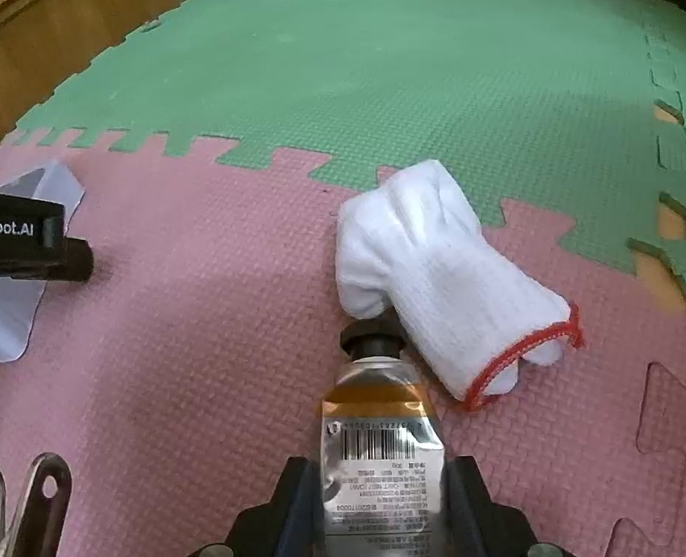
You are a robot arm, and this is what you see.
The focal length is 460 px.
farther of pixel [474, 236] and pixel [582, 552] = pixel [474, 236]
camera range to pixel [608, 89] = 0.246 m
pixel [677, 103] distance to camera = 0.236 m
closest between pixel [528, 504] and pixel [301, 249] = pixel [528, 504]
